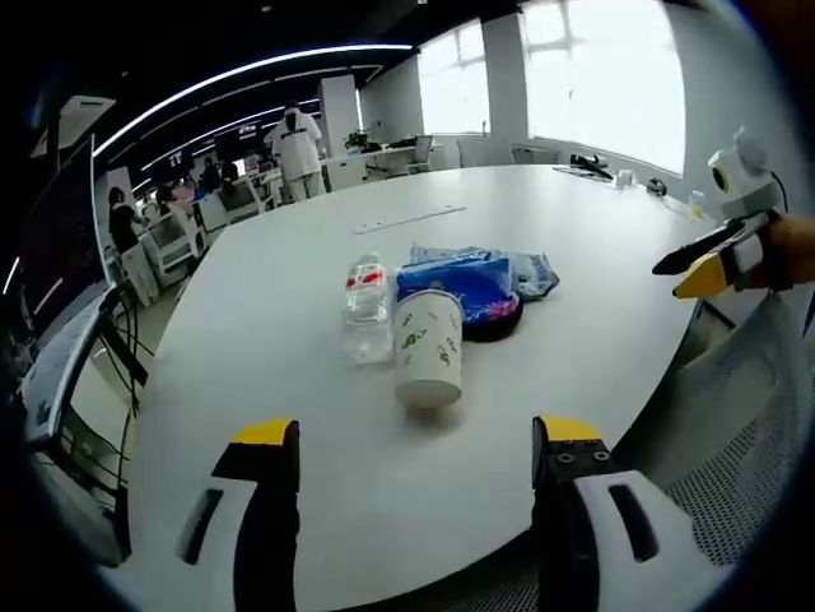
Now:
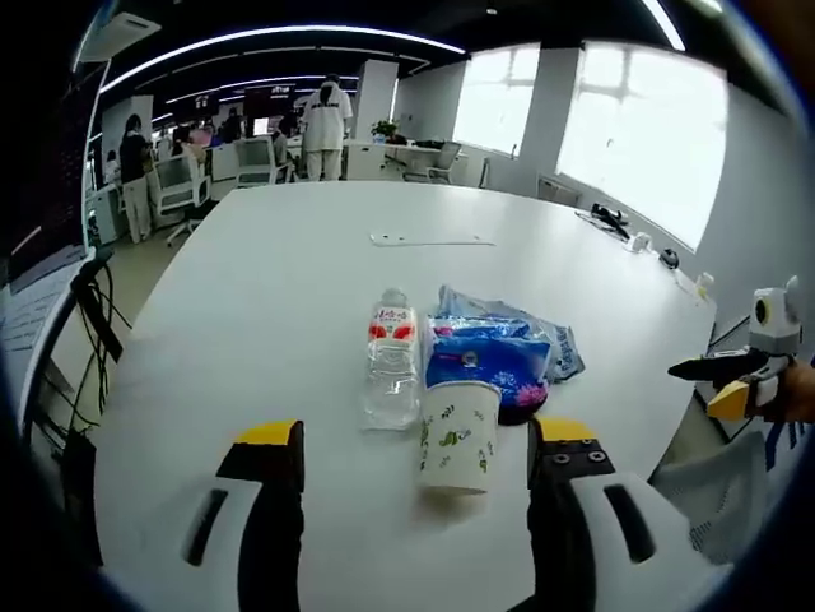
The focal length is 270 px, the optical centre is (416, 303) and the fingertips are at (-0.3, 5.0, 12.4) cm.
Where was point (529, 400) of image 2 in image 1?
[498, 313]
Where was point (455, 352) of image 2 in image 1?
[419, 284]
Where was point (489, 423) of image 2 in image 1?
[446, 323]
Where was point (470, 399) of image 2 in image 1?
[424, 304]
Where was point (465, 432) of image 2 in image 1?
[422, 332]
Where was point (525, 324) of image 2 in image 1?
[488, 253]
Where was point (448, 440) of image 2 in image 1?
[409, 341]
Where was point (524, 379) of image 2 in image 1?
[493, 297]
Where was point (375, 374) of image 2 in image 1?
[355, 321]
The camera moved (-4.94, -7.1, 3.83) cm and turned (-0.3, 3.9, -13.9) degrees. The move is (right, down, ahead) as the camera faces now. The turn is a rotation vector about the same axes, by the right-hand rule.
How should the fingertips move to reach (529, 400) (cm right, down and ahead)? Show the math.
Same point in image 1: (498, 313)
Lens distortion: too large to triangulate
Depth by eye: about 24.1 cm
Right of the camera: about 11.3 cm
Down from the camera: about 9.8 cm
Offset = (right, down, depth) - fingertips = (11.3, 9.8, 24.1) - (-0.3, 5.0, 12.4) = (11.6, 4.8, 11.7) cm
Is that point where the fingertips would close? no
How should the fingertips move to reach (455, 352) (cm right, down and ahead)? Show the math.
Same point in image 1: (419, 284)
Lens distortion: small
Without the rotation = (419, 284) rotated by (0.3, -3.9, 13.9) degrees = (405, 282)
Disparity in y = 282 - 352 = -70 px
Pixels from centre = 282 - 303 = -21 px
Depth = (focal length * move down - pixels from centre * move ahead) / disparity = (270 * (-7.1) - (-21) * 3.83) / (-70) = (-1917 - (-80.43)) / (-70) = -1836.57 / (-70) = 26.2 cm
Right of the camera: about 3.9 cm
Down from the camera: about 4.9 cm
Offset = (right, down, depth) - fingertips = (3.9, 4.9, 26.2) - (-0.3, 5.0, 12.4) = (4.2, -0.1, 13.8) cm
Is that point where the fingertips would close? no
